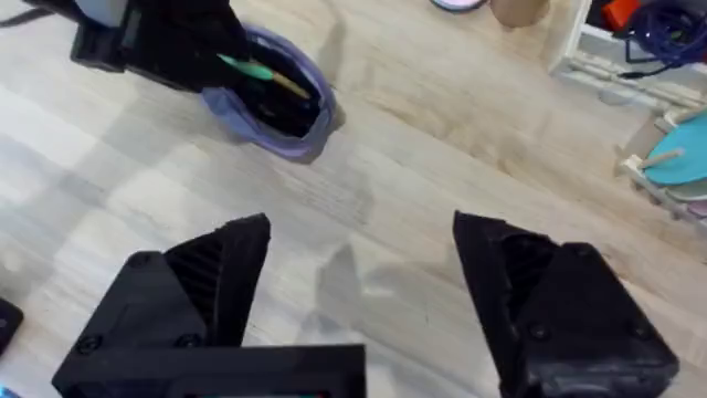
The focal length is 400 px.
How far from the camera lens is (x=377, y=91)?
468 mm

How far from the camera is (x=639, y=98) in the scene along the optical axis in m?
0.451

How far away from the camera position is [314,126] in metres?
0.414

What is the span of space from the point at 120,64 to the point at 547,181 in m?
0.415

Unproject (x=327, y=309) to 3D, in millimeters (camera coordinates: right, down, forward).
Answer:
(-33, 123, 430)

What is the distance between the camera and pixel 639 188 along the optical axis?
1.460 ft

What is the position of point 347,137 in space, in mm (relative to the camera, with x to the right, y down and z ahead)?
(-13, -64, 460)

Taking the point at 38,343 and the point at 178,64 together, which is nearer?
the point at 178,64

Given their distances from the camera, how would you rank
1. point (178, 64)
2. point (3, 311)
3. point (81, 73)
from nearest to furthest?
1. point (178, 64)
2. point (3, 311)
3. point (81, 73)

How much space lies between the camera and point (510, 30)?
478 mm

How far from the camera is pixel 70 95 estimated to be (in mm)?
473

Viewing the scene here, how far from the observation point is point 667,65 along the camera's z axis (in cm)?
41.9

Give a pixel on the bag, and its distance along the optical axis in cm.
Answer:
(277, 115), 42.8 cm

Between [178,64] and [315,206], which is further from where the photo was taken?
[315,206]

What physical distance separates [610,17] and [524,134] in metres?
0.152

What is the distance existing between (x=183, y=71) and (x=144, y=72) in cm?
2.6

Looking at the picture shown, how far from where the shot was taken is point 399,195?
1.471ft

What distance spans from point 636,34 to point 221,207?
1.572ft
